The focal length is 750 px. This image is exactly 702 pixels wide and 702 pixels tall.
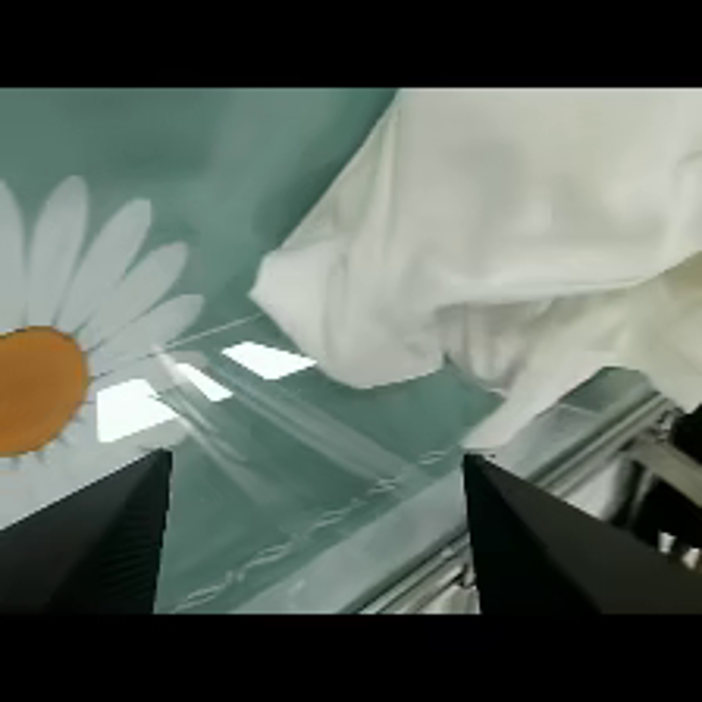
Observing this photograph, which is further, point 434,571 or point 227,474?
point 434,571

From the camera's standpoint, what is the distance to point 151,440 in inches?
9.56

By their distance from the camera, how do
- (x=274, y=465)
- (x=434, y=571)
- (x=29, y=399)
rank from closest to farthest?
(x=29, y=399) → (x=274, y=465) → (x=434, y=571)

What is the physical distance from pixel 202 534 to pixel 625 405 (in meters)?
0.370

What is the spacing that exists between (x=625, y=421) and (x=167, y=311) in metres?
0.415

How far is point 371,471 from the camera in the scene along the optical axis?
0.342 m

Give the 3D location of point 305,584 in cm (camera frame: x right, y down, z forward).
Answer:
(-1.0, 9.9, 33.7)

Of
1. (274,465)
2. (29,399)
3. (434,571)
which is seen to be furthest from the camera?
(434,571)

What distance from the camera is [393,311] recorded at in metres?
0.290

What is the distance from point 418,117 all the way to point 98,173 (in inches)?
4.80

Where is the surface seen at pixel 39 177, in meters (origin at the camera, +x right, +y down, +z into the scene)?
(-0.073, -0.047, 0.190)

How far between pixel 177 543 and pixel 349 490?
9.2 centimetres

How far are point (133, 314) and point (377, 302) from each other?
101 millimetres

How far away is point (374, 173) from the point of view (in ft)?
0.880

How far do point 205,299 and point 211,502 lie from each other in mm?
79

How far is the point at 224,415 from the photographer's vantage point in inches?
10.32

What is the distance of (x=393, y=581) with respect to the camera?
39.3 cm

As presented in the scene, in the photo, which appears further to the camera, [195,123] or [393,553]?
[393,553]

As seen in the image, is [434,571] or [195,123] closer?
[195,123]

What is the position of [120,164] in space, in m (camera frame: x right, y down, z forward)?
(-0.056, -0.054, 0.204)

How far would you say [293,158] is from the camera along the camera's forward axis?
9.62 inches

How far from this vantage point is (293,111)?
0.238 meters

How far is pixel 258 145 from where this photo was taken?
0.233 meters
